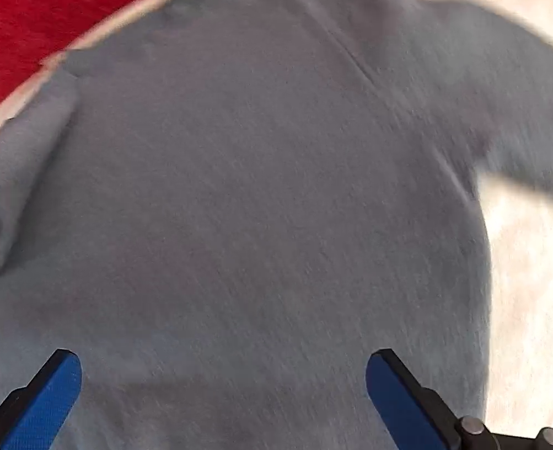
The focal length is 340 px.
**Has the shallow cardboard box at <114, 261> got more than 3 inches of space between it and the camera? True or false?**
The camera can't see the shallow cardboard box from here.

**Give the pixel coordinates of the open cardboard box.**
I can't tell, because I don't see any open cardboard box.

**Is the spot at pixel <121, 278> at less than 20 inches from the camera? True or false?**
True.

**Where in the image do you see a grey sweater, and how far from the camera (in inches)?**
<231, 238>, 7.1 inches

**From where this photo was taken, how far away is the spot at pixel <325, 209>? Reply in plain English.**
The spot at pixel <325, 209> has a depth from the camera of 6.8 inches.

